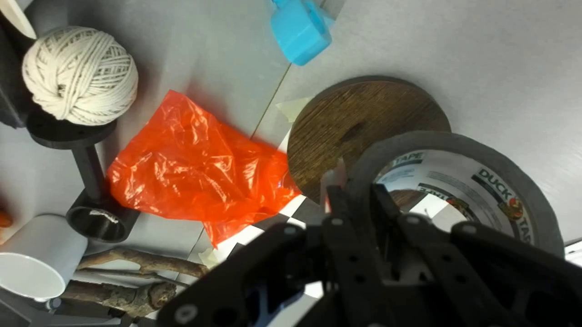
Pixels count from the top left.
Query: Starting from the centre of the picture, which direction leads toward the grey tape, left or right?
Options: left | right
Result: right
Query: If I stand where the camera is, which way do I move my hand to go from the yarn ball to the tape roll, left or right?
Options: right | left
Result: right
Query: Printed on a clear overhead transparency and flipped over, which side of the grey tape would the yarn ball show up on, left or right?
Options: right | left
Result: right
